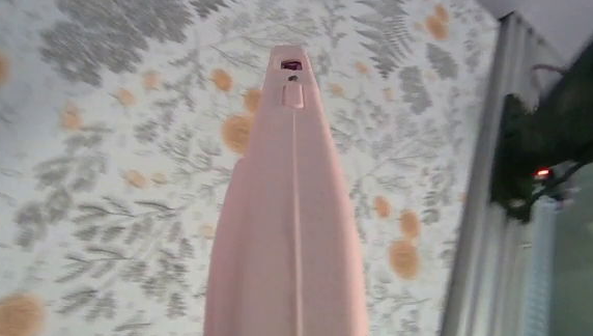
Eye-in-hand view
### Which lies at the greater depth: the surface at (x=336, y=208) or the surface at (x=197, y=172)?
the surface at (x=197, y=172)

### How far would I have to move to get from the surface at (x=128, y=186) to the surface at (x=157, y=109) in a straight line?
approx. 71 millimetres

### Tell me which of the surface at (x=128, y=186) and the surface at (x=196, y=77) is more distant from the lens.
the surface at (x=196, y=77)

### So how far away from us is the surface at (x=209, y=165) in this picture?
approx. 372 millimetres

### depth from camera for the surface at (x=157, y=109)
approx. 362 millimetres

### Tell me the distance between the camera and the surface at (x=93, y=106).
approx. 334 millimetres

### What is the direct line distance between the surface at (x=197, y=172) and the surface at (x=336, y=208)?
approx. 306 millimetres

